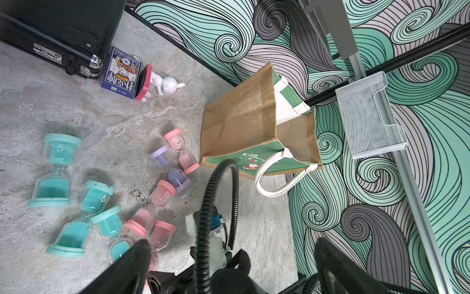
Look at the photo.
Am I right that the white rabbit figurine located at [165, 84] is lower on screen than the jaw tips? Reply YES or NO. NO.
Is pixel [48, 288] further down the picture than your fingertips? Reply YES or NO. YES.
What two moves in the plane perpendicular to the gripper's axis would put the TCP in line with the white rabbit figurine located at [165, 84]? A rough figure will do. Move the gripper 0.16 meters left and 0.04 meters up.
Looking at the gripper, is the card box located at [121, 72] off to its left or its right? Confirmed: left.
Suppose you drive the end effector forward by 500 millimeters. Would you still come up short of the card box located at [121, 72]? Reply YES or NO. NO
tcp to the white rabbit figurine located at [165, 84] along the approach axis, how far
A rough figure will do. 0.37 meters.
